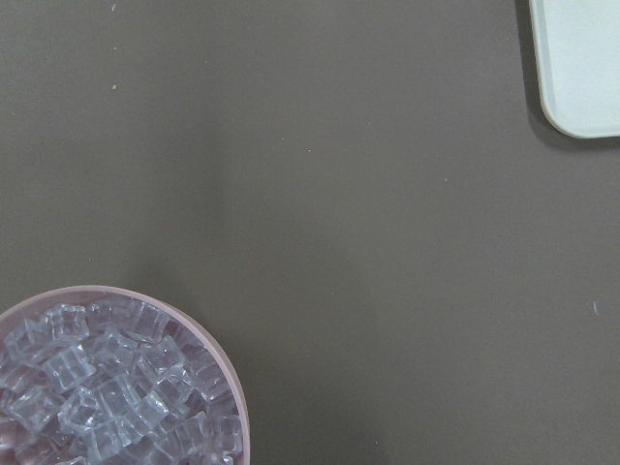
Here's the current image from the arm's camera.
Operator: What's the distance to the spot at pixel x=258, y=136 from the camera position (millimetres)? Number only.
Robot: 375
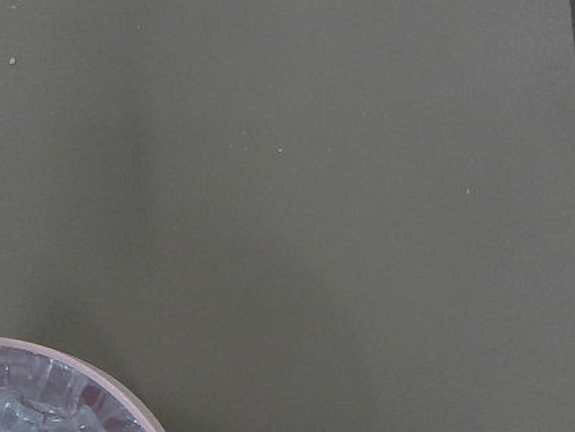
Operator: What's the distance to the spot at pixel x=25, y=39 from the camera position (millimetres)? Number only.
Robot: 395
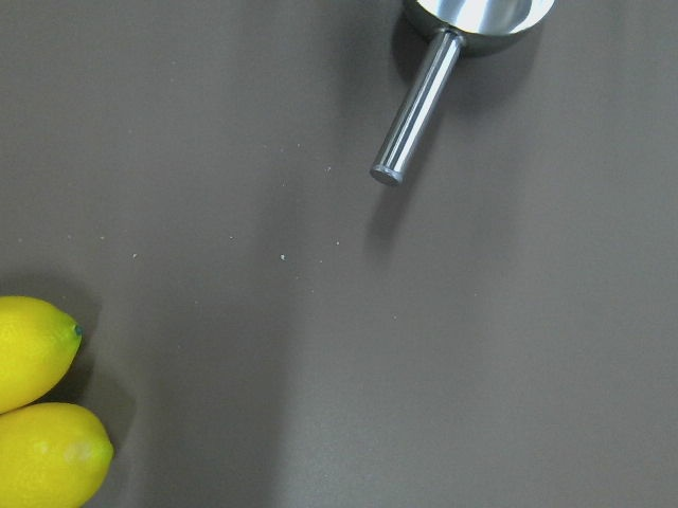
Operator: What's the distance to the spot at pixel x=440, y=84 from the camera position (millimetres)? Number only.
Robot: 277
